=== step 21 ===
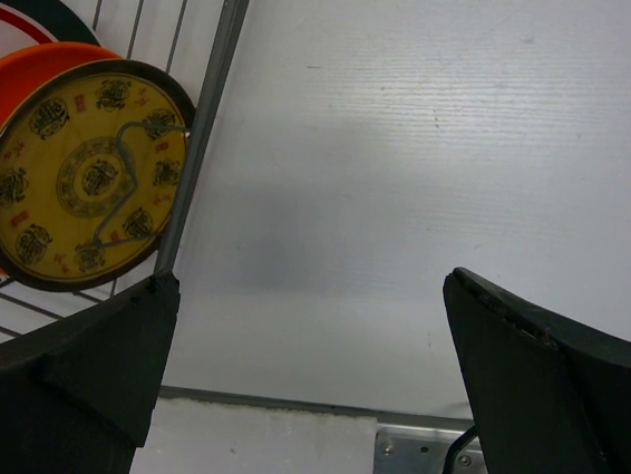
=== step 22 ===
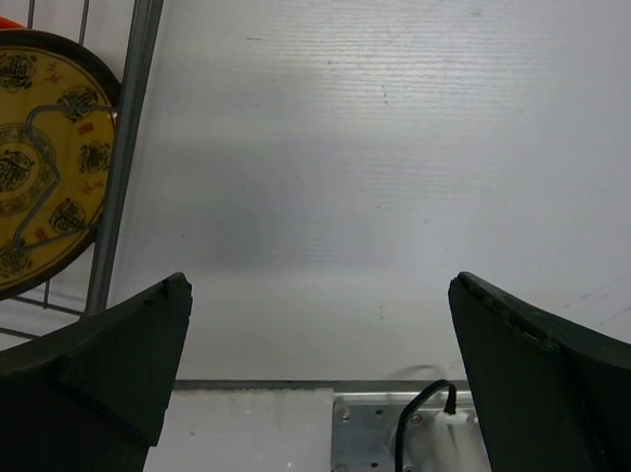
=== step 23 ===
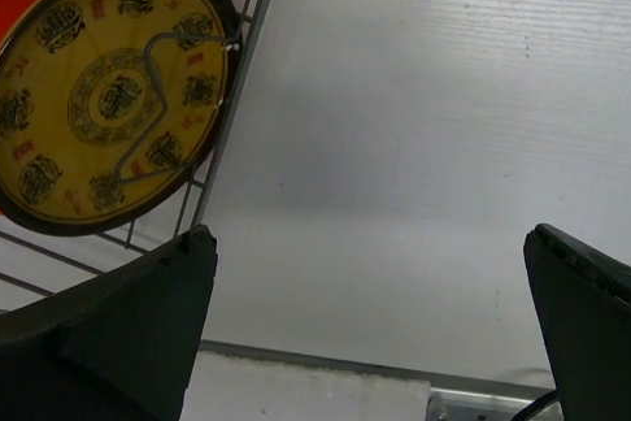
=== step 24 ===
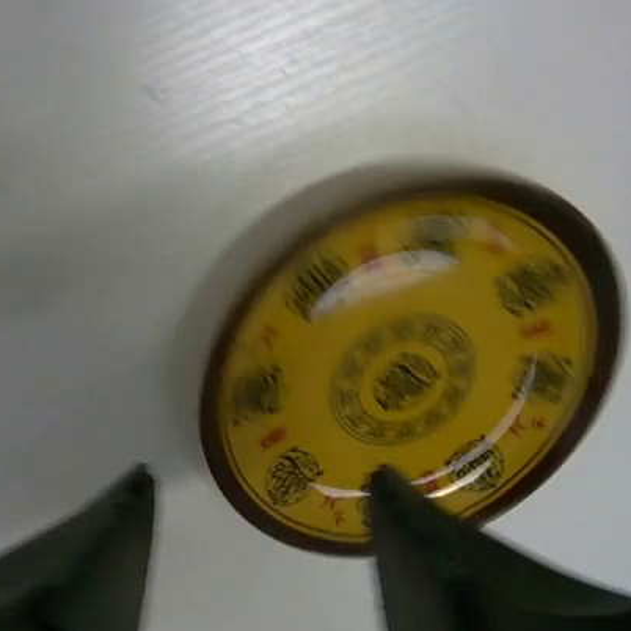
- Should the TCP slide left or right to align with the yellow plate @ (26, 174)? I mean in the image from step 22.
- Looks like left.
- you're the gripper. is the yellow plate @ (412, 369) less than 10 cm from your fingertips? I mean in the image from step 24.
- yes
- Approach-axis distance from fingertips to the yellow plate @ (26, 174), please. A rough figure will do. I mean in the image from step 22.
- Roughly 9 cm.
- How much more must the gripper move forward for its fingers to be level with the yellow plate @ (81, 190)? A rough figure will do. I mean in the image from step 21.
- Close to 10 cm.
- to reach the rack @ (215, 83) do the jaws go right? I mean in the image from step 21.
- no
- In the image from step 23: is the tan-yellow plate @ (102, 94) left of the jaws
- yes
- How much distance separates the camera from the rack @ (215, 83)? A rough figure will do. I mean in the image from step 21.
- Roughly 31 cm from the viewpoint.
